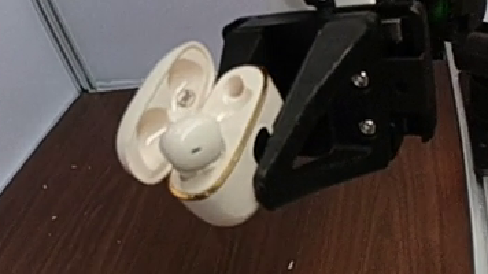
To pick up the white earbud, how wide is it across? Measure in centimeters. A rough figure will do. 2 cm
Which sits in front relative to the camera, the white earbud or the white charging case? the white earbud
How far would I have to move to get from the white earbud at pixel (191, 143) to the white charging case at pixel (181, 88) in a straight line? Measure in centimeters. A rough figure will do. 4 cm
